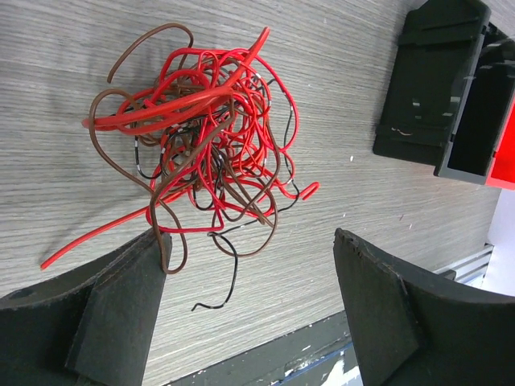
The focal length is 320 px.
<question>By how much should the gripper move forward to bring its tips level with the red plastic bin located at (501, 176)?</question>
<answer>approx. 0.200 meters</answer>
<question>left or right to line up w/ the red plastic bin?</question>
<answer>right</answer>
